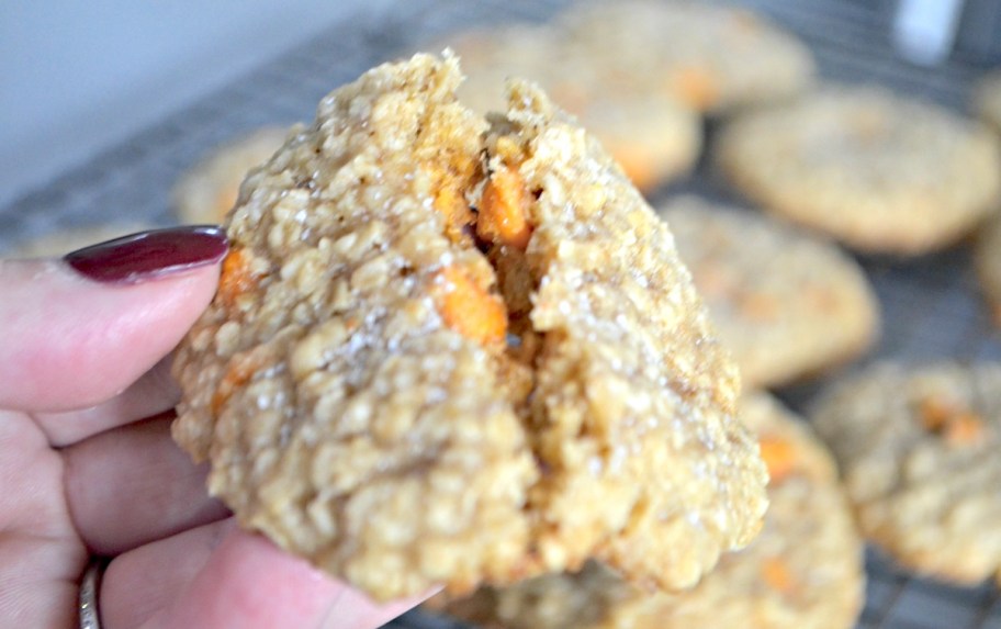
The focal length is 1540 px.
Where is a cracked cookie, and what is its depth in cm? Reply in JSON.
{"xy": [463, 354], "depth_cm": 15.3}
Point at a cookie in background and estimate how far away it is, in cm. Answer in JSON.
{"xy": [774, 291], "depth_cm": 29.2}
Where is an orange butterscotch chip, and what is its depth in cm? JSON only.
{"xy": [504, 210], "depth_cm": 16.5}
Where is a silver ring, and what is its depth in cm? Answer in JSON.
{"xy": [90, 595], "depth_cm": 18.7}
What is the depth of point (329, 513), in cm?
14.8
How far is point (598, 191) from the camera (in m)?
0.17
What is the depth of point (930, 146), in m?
0.34
